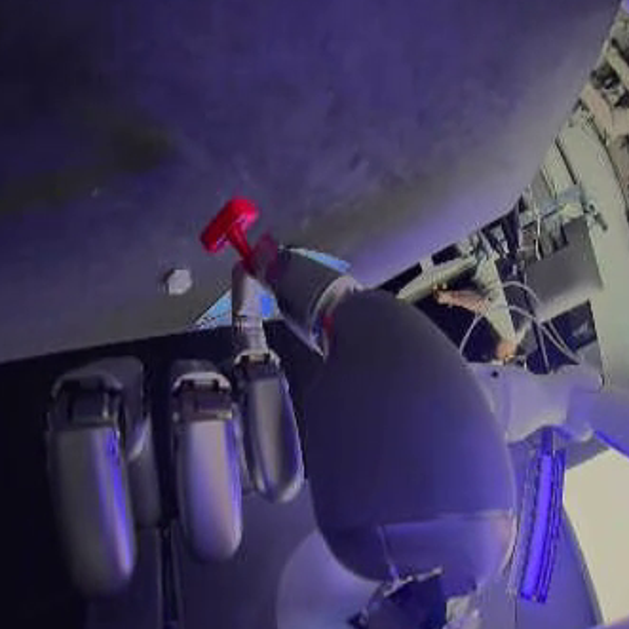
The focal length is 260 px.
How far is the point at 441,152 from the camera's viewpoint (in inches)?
8.67

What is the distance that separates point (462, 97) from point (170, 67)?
19.9cm

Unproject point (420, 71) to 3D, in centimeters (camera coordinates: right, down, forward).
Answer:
(6.8, -12.3, 12.8)

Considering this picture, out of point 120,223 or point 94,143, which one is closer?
point 94,143

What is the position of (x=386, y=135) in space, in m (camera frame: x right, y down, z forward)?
(0.056, -0.111, 0.177)

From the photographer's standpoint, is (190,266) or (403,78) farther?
(190,266)

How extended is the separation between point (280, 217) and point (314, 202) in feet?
0.108

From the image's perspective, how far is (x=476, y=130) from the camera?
19.9 cm

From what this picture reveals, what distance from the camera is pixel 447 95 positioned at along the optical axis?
0.501ft

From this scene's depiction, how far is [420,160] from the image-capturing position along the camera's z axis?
0.731ft

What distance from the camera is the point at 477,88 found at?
14.9 cm

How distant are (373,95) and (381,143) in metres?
0.048

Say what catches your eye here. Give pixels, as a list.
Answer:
- red pin (230,225)

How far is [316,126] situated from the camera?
14.7 cm

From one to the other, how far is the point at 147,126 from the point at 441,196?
34.4 centimetres

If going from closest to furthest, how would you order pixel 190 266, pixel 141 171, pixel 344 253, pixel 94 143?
pixel 94 143
pixel 141 171
pixel 190 266
pixel 344 253

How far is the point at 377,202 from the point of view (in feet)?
0.892

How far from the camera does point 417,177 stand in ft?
0.822
